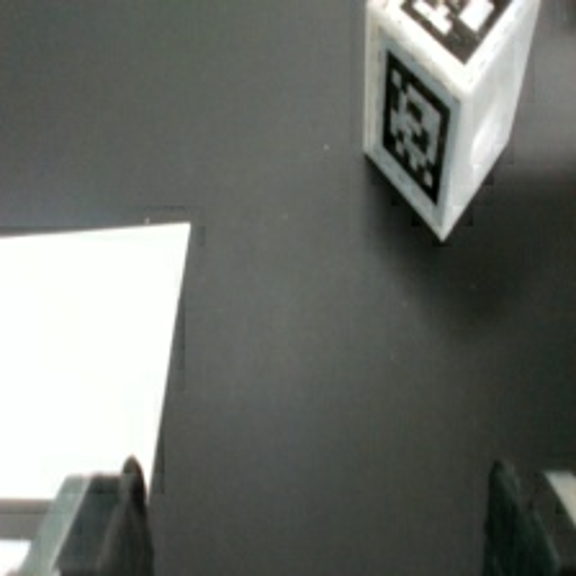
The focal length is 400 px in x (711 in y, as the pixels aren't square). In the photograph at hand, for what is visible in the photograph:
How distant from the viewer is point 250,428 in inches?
4.17

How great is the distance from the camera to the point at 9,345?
0.413 ft

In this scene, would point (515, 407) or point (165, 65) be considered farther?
point (165, 65)

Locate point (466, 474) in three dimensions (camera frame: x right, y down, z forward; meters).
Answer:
(0.040, 0.025, 0.094)

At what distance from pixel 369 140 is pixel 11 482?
116mm

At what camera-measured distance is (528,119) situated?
5.00 inches

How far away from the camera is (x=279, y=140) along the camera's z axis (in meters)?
0.139

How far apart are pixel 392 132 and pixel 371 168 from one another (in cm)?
1.2

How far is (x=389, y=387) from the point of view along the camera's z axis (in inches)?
4.10

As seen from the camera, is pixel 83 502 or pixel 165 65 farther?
pixel 165 65

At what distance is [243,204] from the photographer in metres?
0.132

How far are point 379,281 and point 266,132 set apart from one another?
2.05 inches

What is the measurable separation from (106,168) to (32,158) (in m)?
0.033

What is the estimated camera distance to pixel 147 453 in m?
0.107

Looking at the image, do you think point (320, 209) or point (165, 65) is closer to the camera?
point (320, 209)

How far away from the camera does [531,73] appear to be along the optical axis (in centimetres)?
13.3

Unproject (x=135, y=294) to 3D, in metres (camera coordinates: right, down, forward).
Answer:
(-0.049, 0.002, 0.126)

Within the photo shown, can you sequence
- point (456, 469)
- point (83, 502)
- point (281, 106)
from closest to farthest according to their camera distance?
point (83, 502) → point (456, 469) → point (281, 106)

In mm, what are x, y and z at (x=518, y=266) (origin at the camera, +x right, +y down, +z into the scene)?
(61, -3, 111)

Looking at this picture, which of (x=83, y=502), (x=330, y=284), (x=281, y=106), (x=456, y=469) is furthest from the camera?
(x=281, y=106)

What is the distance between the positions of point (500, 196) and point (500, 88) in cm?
2.1

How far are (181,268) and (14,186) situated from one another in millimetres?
75

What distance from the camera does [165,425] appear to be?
0.360ft
